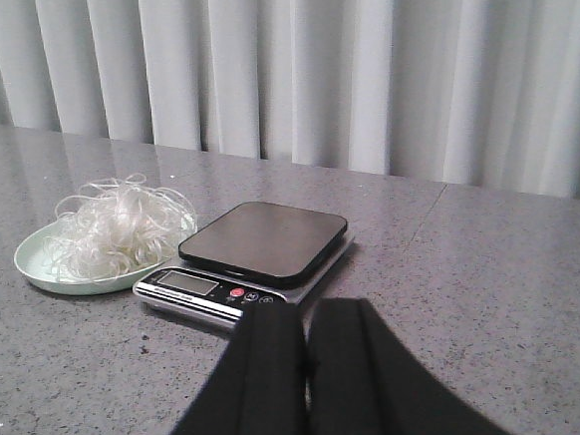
Which object has the greater depth, the point at (285, 130) or the point at (153, 202)? Reply in plain English.
It would be the point at (285, 130).
Which object has the greater depth, the point at (452, 352) or the point at (225, 271)? Reply in plain English.
It would be the point at (225, 271).
Which object has the greater depth, the point at (10, 281) or the point at (19, 399)? Reply in plain English.
It would be the point at (10, 281).
If I'm looking through this camera, how far away is the point at (523, 196)? No need to be exact. Reply in plain English.
27 inches, roughly.
